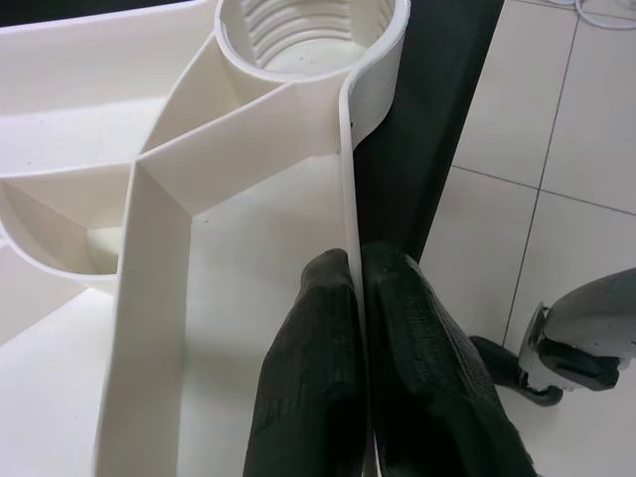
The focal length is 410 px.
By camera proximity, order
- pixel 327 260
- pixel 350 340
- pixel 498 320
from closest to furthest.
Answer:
1. pixel 350 340
2. pixel 327 260
3. pixel 498 320

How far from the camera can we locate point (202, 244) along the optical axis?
0.14 metres

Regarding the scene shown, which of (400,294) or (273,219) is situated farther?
(273,219)

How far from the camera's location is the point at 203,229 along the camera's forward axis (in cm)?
14.6

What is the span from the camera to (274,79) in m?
0.12

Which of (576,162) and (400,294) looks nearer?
(400,294)

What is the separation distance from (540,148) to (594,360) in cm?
59.3

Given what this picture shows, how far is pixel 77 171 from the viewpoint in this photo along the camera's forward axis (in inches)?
5.17

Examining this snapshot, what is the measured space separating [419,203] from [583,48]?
111.0 centimetres

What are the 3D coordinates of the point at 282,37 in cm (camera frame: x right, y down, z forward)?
(-1.5, -7.9, 15.7)

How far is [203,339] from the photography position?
130mm

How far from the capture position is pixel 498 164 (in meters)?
0.90

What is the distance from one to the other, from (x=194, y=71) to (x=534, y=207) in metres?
0.87

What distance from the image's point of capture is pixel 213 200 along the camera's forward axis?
0.15 metres

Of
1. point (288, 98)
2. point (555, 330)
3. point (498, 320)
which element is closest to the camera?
point (288, 98)

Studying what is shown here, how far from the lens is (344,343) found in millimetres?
63

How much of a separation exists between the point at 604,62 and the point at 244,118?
113.5 centimetres

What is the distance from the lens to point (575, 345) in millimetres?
450

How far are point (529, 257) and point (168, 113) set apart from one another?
84.1 cm

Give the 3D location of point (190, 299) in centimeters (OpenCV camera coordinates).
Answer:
(-4.4, 2.1, 13.7)

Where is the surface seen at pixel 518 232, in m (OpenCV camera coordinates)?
(0.416, -0.012, 0.839)

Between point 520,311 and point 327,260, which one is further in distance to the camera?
point 520,311

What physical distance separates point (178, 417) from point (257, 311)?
3.9 cm
